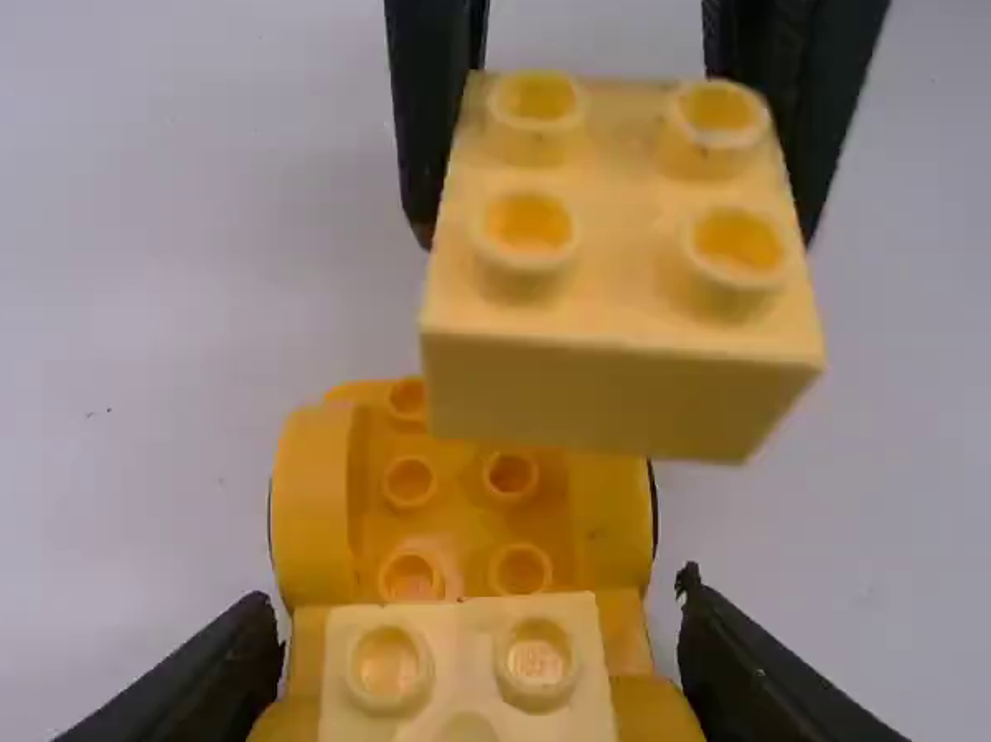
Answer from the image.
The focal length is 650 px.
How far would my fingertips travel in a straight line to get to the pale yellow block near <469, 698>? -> 2.4 centimeters, roughly.
